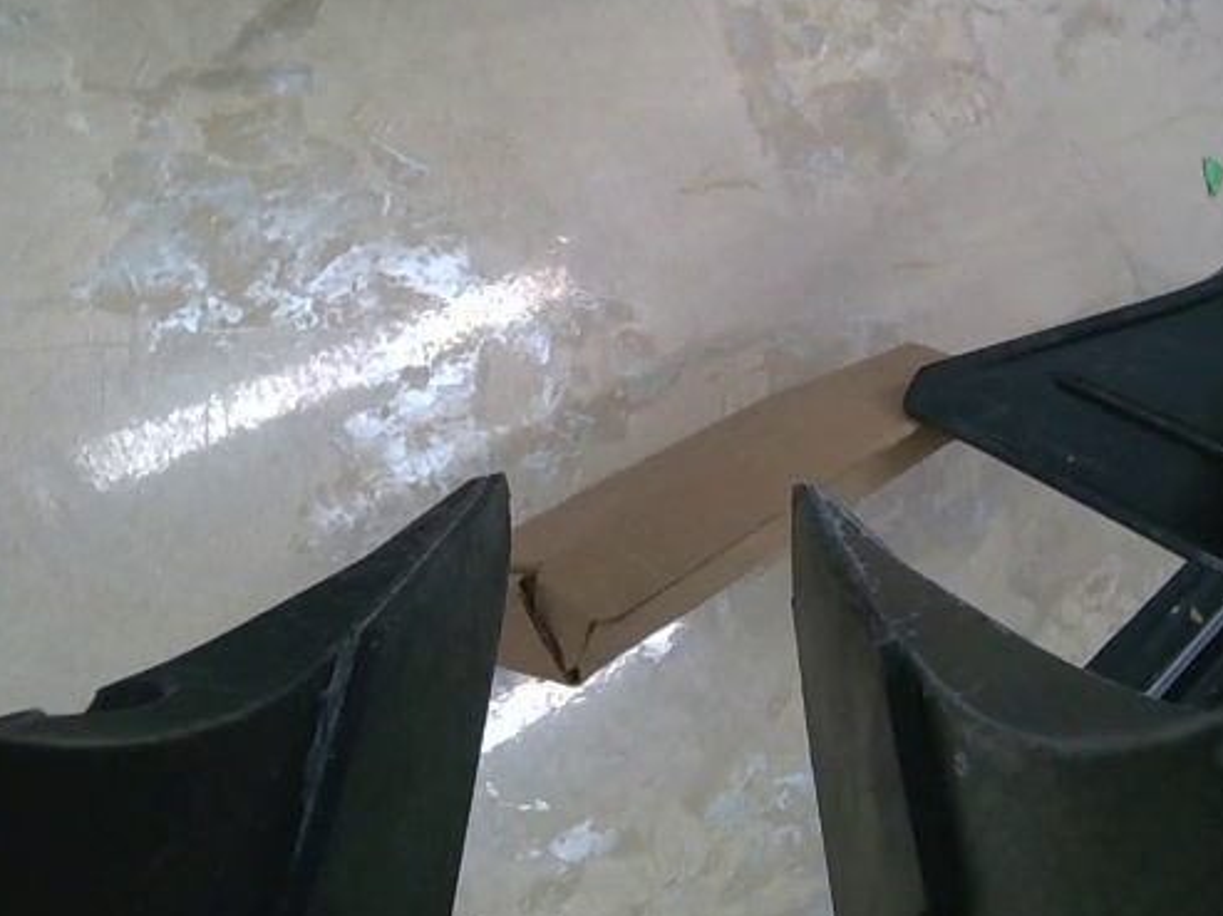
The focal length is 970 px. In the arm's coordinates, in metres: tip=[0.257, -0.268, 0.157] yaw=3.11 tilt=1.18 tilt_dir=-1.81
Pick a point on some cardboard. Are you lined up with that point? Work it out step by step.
Cardboard: at (653, 539)
Going straight down, the gripper lands at: (430, 561)
Gap right in the image ≈ 0.026 m
Gap up in the image ≈ 0.000 m
Image right, in the arm's axes = (cos(yaw), sin(yaw)) = (cos(3.11), sin(3.11)) = (-1.000, 0.032)
Image up, in the arm's axes = (-sin(yaw), cos(yaw)) = (-0.032, -1.000)
Move = gap right × image right + gap up × image up = 0.026 × (-1.000, 0.032) + 0.000 × (-0.032, -1.000) = (-0.026, 0.001) m
Target = tip + move = (0.257, -0.268) + (-0.026, 0.001) = (0.231, -0.267) m
Distance to move = √((-0.026)² + 0.001²) = 0.026 m
Lined up (within 0.02 m)? 0.026 ≥ 0.02, so no
